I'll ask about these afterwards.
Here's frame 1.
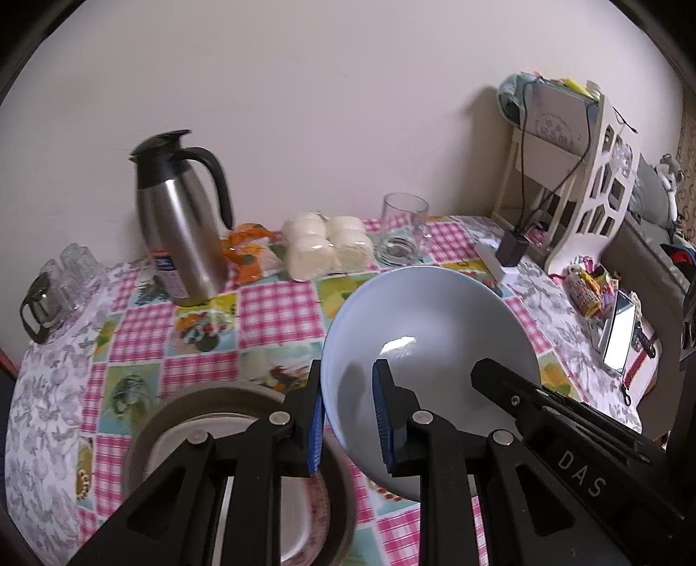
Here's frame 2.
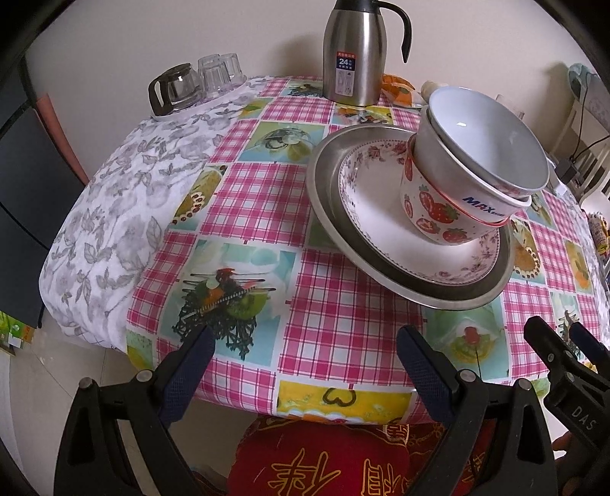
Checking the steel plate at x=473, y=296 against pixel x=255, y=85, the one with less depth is the steel plate at x=473, y=296.
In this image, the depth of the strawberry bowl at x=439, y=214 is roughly 16cm.
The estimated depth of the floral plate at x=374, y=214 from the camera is 21cm.
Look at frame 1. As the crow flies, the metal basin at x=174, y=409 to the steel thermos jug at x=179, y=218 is 25cm.
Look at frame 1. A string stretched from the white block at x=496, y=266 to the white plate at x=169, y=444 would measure 59cm.
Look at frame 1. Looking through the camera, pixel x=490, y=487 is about 5cm away.
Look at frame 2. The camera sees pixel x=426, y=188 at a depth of 15cm.
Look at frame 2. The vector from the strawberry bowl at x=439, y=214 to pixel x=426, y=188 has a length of 2cm.
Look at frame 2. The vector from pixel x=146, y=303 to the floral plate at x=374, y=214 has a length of 25cm.
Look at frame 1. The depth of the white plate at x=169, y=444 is 19cm.
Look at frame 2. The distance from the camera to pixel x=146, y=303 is 20cm.
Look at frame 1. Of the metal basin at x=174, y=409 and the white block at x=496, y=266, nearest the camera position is the metal basin.
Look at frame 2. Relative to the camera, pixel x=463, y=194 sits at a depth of 13cm.
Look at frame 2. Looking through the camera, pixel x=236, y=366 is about 18cm away.
